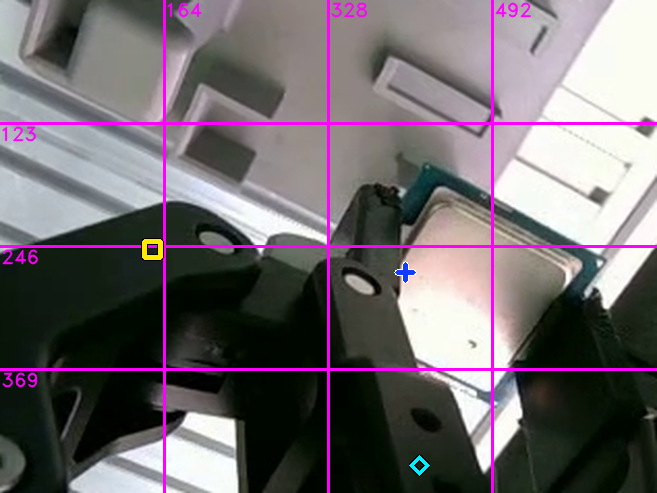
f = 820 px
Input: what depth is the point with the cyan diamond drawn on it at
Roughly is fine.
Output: 3 in
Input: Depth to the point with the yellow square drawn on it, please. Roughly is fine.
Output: 4 in
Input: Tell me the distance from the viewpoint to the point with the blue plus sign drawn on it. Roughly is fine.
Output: 6 in
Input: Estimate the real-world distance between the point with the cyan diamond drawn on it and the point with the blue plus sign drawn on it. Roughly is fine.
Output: 3 in
